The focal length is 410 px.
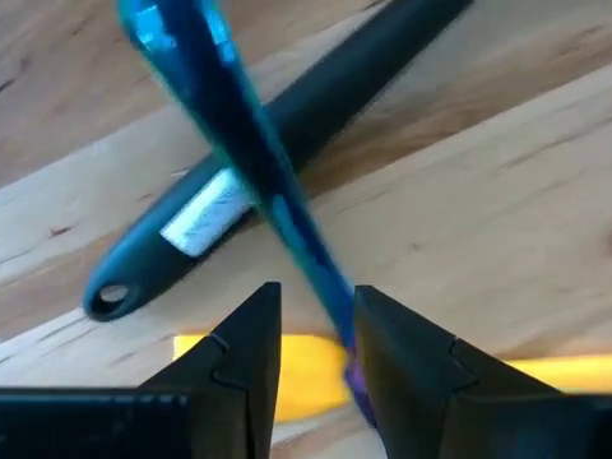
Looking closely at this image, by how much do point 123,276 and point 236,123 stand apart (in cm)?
5.9

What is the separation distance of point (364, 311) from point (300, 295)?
58 mm

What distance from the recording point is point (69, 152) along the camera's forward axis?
0.116m

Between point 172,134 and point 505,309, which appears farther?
point 505,309

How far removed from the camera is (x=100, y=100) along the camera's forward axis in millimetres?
113

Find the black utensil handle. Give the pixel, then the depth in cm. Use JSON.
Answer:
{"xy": [153, 244], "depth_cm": 11.6}

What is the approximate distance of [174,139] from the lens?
0.120 metres

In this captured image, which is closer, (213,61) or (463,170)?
(213,61)

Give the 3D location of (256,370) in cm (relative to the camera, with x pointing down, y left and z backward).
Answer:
(2.2, 0.8, -6.4)

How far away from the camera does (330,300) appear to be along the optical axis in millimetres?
132

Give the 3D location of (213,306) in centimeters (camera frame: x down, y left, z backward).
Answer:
(2.7, 3.2, -14.2)

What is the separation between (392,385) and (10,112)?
0.398 feet

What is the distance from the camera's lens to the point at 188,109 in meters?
0.095

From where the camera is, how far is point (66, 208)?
0.122m

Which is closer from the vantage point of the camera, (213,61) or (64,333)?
(213,61)

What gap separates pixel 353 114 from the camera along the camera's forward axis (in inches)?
4.61

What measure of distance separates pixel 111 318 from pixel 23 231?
38 millimetres

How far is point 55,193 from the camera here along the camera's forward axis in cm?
12.0
